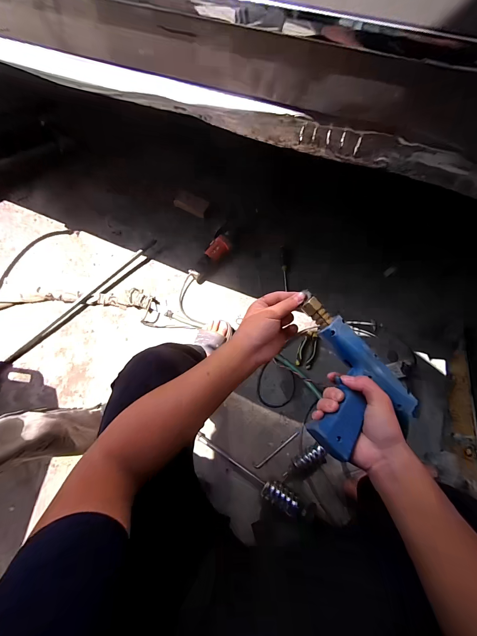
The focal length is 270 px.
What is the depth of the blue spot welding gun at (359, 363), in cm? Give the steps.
Edges: (301, 305), (409, 421)
Real size ~ 22.5 cm
Size in pixels = sqrt((409 - 301)**2 + (421 - 305)**2) = 158 px
Depth = focal length * real size / size in pixels = 270 * 22.5 / 158 = 38.4 cm
